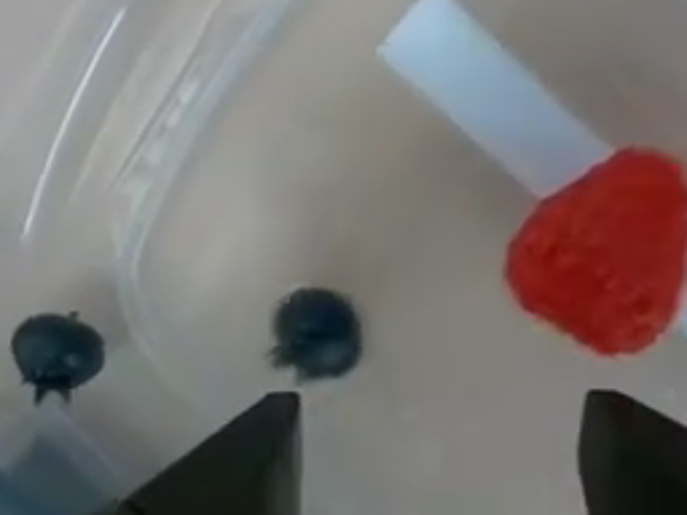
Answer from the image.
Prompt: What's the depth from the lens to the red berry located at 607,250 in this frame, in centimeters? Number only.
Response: 11.3

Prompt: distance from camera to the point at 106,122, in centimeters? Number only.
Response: 14.3

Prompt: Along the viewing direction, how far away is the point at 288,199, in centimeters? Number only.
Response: 14.2

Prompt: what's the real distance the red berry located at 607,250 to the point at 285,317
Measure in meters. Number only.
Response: 0.058

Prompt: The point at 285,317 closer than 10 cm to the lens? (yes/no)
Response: No.

